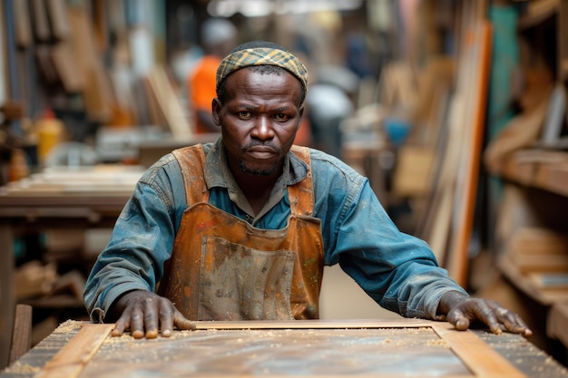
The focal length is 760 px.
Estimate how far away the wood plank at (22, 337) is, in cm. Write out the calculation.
Edges: (20, 304), (13, 362)
Real size ≈ 17.5 cm
Size in the image = √((20 − 13)² + (362 − 304)²) = 58 px
Distance from the camera = focal length × real size ÷ size in the image = 760 × 17.5 ÷ 58 = 229.3 cm
